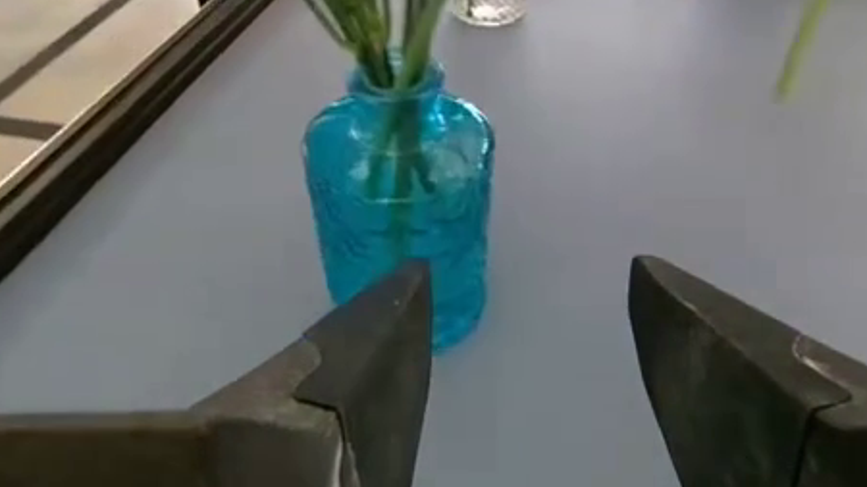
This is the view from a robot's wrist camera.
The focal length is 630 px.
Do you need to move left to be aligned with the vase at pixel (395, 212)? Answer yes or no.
yes
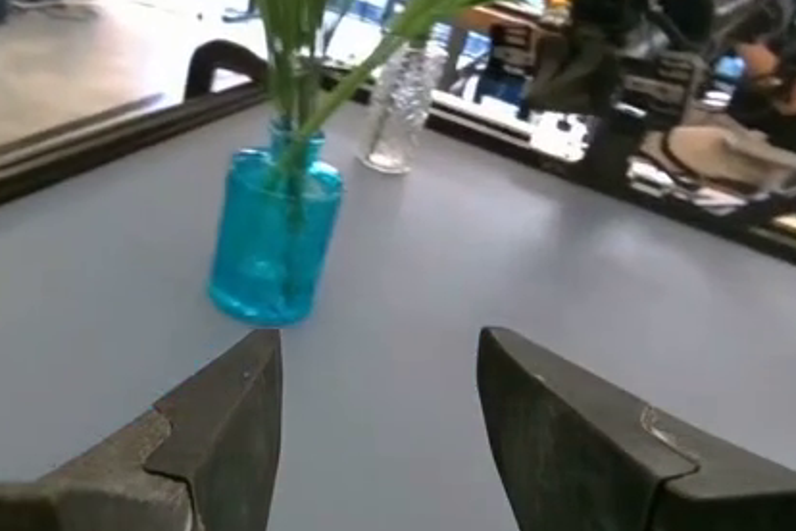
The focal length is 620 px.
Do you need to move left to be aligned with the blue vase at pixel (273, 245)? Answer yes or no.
yes
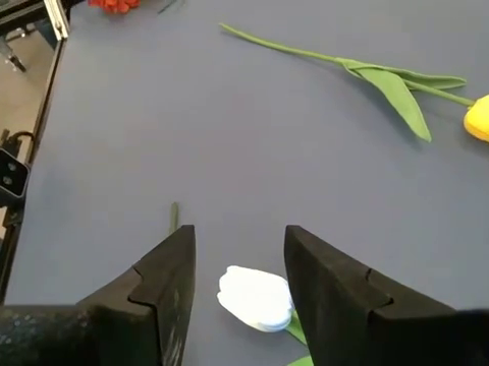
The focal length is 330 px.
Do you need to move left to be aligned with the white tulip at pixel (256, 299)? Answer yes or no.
no
